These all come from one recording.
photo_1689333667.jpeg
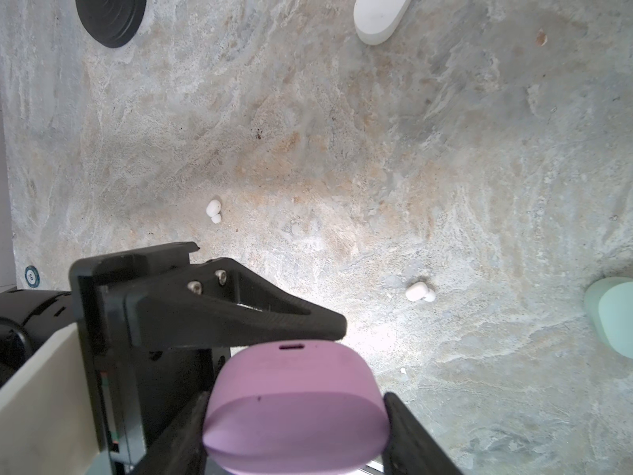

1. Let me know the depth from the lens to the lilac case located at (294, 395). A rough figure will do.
roughly 73mm
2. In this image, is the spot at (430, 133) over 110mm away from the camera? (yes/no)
yes
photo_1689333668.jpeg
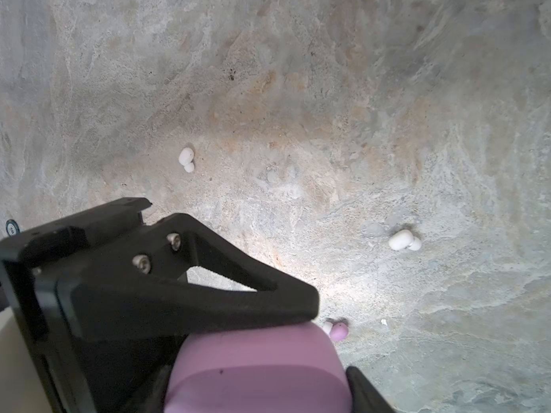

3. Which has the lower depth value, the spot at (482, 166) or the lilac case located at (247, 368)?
the lilac case located at (247, 368)
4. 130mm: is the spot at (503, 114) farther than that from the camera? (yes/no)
yes
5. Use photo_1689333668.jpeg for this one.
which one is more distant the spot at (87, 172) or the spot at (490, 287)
the spot at (87, 172)
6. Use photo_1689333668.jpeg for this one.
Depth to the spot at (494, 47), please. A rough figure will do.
roughly 234mm
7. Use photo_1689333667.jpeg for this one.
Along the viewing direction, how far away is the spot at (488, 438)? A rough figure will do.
roughly 281mm
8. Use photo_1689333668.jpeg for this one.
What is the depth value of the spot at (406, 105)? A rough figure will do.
roughly 256mm
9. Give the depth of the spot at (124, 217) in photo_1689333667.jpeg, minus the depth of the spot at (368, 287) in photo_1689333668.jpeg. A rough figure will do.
96mm
